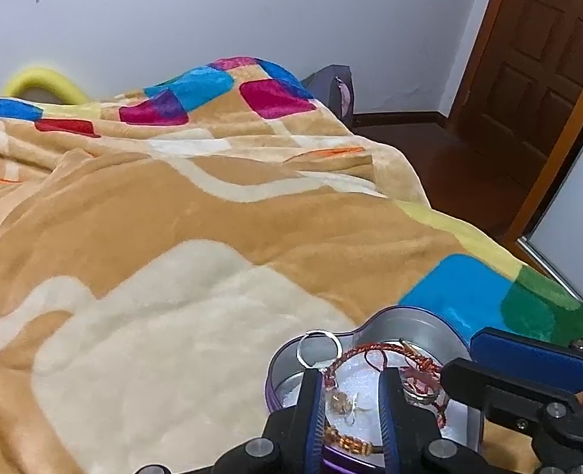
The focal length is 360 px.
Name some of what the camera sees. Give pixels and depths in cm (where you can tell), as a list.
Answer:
- silver ring [318,349]
- wooden door [557,30]: 114.6 cm
- beaded gold bracelet [347,442]
- heart-shaped purple tin [411,322]: 17.5 cm

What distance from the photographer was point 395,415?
0.084 m

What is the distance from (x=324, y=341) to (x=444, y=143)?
1.969m

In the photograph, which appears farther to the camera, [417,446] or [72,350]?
[72,350]

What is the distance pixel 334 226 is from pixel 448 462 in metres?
0.218

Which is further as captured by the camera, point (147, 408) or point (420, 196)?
point (420, 196)

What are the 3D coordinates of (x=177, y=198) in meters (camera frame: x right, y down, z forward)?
(-0.084, -0.030, 0.256)

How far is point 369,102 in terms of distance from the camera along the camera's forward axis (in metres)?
1.743

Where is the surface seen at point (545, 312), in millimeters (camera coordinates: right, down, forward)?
(190, 52, 218)

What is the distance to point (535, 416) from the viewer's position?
0.272 ft

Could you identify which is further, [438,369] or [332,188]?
[332,188]

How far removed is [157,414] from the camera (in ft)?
0.511

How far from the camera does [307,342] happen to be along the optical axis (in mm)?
160

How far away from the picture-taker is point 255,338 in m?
0.195

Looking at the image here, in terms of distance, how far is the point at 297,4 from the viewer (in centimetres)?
122.1

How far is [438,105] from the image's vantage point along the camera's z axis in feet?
6.520

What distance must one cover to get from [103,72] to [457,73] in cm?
180.0

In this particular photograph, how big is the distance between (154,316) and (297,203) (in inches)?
5.56
